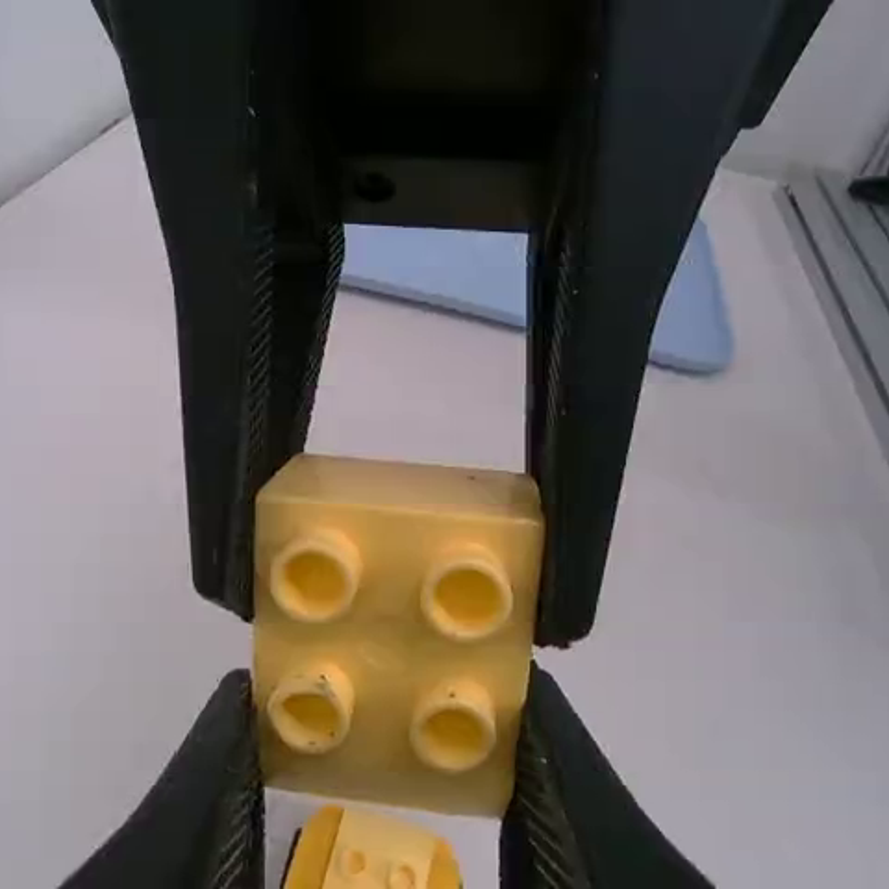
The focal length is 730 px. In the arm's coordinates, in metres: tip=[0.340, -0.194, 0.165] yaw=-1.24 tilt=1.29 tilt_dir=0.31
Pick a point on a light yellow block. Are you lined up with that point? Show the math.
Light yellow block: at (397, 569)
Going straight down, the gripper lands at: (386, 713)
Error right in the image: about -0.001 m
Error up in the image: about 0.000 m
Image right, in the arm's axes = (cos(yaw), sin(yaw)) = (cos(-1.24), sin(-1.24)) = (0.325, -0.946)
Image up, in the arm's axes = (-sin(yaw), cos(yaw)) = (0.946, 0.325)
Move = error right * image right + error up * image up = -0.001 * (0.325, -0.946) + 0.000 * (0.946, 0.325) = (0.000, 0.001) m
New position = tip + move = (0.340, -0.194) + (0.000, 0.001) = (0.340, -0.193) m
Length of the move = sqrt(0.000^2 + 0.001^2) = 0.001 m
Lined up (within 0.02 m)? 0.001 < 0.02, so yes
